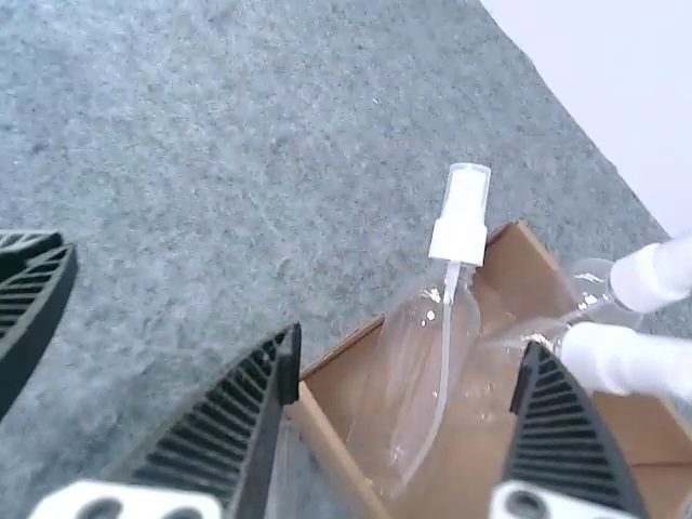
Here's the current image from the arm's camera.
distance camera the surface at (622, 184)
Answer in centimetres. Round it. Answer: 38 centimetres
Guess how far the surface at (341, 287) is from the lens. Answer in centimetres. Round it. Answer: 28 centimetres
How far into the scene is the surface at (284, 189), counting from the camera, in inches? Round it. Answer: 11 inches
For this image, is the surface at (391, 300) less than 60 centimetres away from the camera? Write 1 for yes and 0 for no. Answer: 1
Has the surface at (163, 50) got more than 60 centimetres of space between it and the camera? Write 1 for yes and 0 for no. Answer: 0
